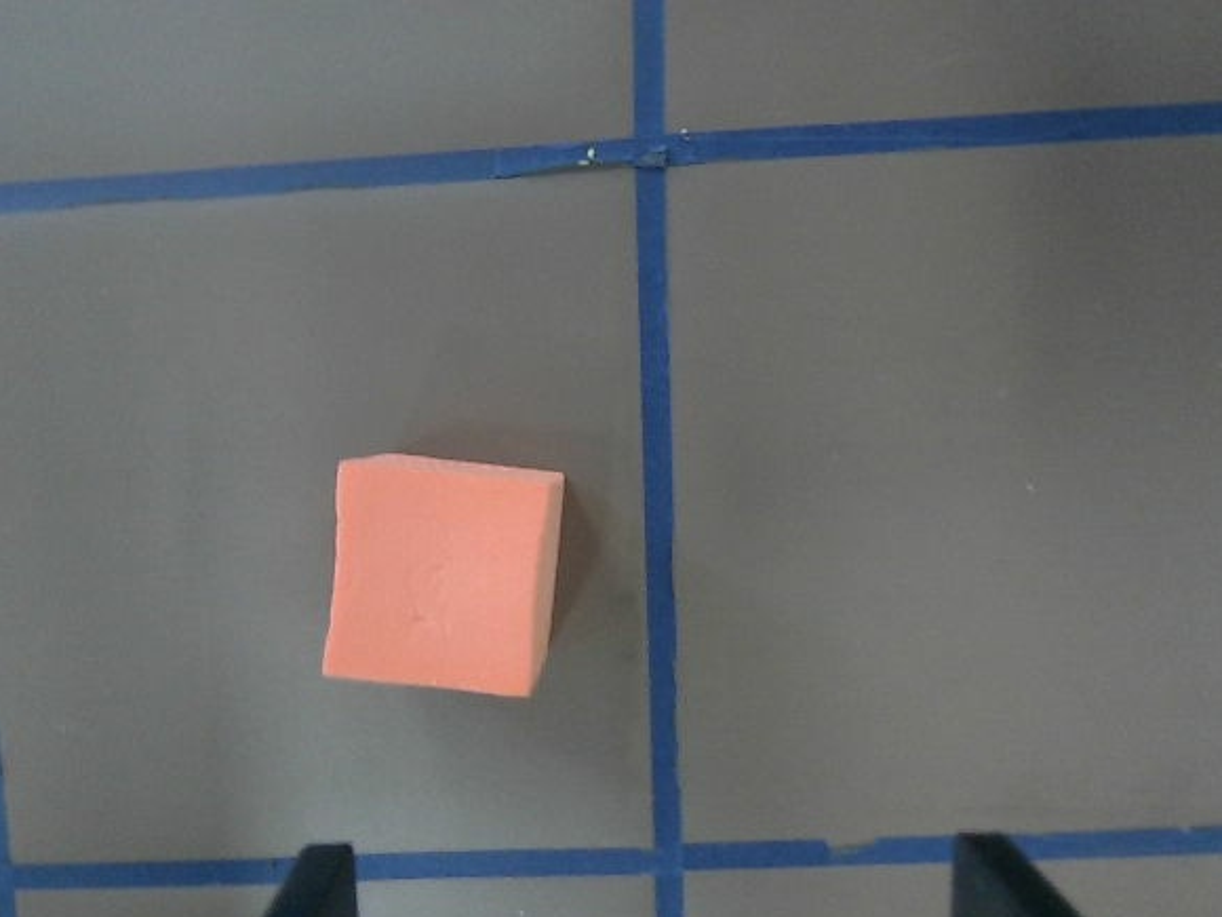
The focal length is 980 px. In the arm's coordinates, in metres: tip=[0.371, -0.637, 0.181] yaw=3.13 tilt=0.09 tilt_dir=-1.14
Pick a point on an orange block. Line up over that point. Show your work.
Orange block: pixel (447, 542)
Where the gripper would land: (634, 666)
Gap right in the image ≈ -0.052 m
Gap up in the image ≈ 0.047 m
Image right, in the arm's axes = (cos(yaw), sin(yaw)) = (cos(3.13), sin(3.13)) = (-1.000, 0.012)
Image up, in the arm's axes = (-sin(yaw), cos(yaw)) = (-0.012, -1.000)
Move = gap right × image right + gap up × image up = -0.052 × (-1.000, 0.012) + 0.047 × (-0.012, -1.000) = (0.051, -0.048) m
Target = tip + move = (0.371, -0.637) + (0.051, -0.048) = (0.422, -0.685) m
Distance to move = √(0.051² + (-0.048)²) = 0.070 m
Already lined up (within 0.02 m)? 0.070 ≥ 0.02, so no
